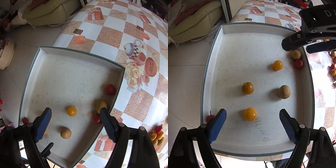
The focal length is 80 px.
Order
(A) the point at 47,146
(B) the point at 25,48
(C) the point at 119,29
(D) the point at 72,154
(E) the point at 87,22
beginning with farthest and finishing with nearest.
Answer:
(B) the point at 25,48, (E) the point at 87,22, (C) the point at 119,29, (D) the point at 72,154, (A) the point at 47,146

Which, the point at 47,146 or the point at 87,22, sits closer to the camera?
the point at 47,146

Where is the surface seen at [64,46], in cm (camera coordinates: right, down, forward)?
(-5.2, -10.5, 19.7)

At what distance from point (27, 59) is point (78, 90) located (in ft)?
4.38

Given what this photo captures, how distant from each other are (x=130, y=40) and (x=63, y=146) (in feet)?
1.10

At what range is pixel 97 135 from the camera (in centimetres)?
12.4

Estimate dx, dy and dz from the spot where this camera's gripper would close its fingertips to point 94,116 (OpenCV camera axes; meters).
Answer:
(0.033, 0.019, 0.020)

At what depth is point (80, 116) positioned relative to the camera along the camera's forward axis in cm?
16.2

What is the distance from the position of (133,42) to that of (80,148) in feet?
1.00

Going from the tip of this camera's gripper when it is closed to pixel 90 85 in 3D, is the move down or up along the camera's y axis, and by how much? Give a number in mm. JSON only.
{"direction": "up", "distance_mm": 41}

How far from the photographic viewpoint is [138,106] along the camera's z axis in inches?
5.59

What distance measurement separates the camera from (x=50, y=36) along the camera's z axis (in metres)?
0.96

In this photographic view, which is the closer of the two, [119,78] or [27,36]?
[119,78]

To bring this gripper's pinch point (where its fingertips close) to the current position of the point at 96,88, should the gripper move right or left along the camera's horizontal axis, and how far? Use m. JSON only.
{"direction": "right", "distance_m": 0.038}

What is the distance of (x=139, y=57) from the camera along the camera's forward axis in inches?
6.04

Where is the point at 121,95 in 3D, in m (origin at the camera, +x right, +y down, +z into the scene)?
(0.081, 0.024, 0.155)

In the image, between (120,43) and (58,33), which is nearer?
(120,43)

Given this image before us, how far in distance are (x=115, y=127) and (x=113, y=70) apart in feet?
0.39

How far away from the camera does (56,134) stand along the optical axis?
16.6 centimetres

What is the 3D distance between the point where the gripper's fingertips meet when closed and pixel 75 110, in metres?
0.03

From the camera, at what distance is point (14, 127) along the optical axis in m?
0.96

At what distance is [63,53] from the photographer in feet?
0.59

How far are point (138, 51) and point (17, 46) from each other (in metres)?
2.15

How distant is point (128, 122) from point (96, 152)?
109 mm

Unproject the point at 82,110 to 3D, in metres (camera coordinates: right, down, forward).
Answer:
(-0.002, 0.057, 0.163)

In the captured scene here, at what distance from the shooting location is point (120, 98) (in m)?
0.15

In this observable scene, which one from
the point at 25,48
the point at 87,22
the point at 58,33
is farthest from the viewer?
the point at 25,48
